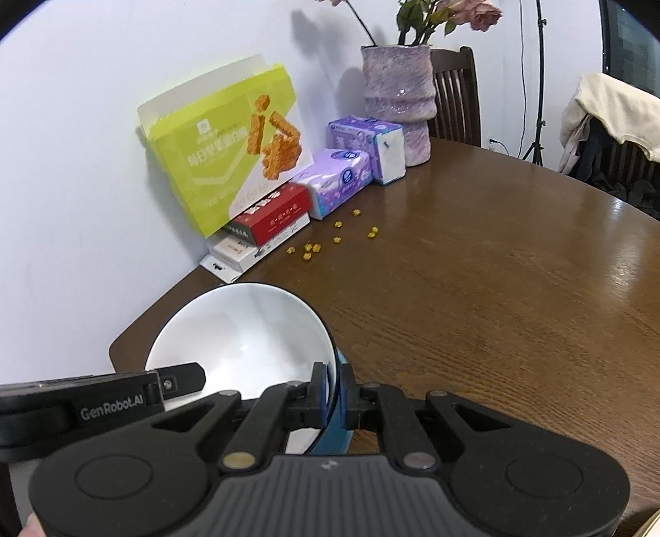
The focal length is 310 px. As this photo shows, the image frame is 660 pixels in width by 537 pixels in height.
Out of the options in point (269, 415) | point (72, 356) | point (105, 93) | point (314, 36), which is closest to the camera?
point (269, 415)

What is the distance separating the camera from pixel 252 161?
37.6 centimetres

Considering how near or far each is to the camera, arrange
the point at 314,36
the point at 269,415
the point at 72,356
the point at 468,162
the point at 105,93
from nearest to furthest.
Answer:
the point at 269,415, the point at 105,93, the point at 72,356, the point at 314,36, the point at 468,162

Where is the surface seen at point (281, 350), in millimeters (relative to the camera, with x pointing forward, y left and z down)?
(186, 31, 32)

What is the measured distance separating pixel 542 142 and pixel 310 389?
180.7 cm

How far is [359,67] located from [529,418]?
66.5cm

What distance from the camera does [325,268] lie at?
38.8cm

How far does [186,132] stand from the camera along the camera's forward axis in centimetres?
28.9

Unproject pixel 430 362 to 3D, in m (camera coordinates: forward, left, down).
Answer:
(0.275, -0.093, 0.060)

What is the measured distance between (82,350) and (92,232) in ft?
0.578

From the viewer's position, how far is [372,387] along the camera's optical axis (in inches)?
4.05

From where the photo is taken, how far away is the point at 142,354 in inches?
13.55

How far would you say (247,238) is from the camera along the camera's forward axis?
405 mm

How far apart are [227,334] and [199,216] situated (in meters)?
0.239

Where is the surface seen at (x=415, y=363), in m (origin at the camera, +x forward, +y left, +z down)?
(0.277, -0.079, 0.061)

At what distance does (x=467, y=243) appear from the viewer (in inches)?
14.75

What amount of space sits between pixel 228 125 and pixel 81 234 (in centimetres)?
23.6

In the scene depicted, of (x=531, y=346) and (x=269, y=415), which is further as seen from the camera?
(x=531, y=346)

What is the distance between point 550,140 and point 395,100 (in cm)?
137.2

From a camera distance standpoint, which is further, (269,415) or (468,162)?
(468,162)

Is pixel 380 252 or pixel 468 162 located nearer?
pixel 380 252

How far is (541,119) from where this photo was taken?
3.653 ft

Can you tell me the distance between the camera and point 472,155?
1.843 ft
